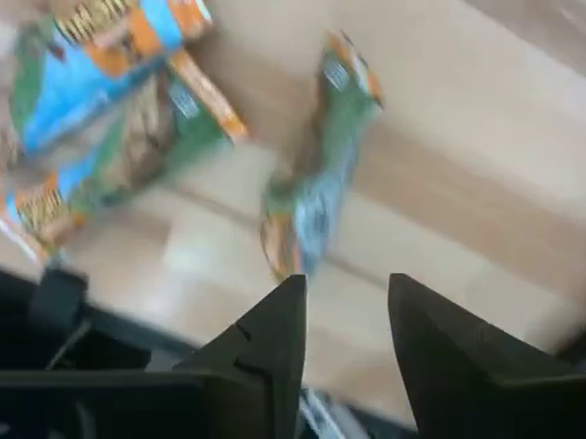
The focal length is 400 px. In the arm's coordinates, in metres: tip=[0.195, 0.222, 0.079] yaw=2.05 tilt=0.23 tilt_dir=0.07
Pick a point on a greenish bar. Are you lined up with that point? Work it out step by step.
Greenish bar: at (319, 154)
Spot straight below the gripper: (351, 165)
Error right in the picture ≈ -0.014 m
Error up in the picture ≈ 0.007 m
Picture right, in the arm's axes = (cos(yaw), sin(yaw)) = (cos(2.05), sin(2.05)) = (-0.461, 0.887)
Picture up, in the arm's axes = (-sin(yaw), cos(yaw)) = (-0.887, -0.461)
Move = error right × picture right + error up × picture up = -0.014 × (-0.461, 0.887) + 0.007 × (-0.887, -0.461) = (0.000, -0.016) m
Goal = tip + move = (0.195, 0.222) + (0.000, -0.016) = (0.195, 0.206) m
Distance to move = √(0.000² + (-0.016)²) = 0.016 m
Lined up (within 0.02 m)? 0.016 < 0.02, so yes
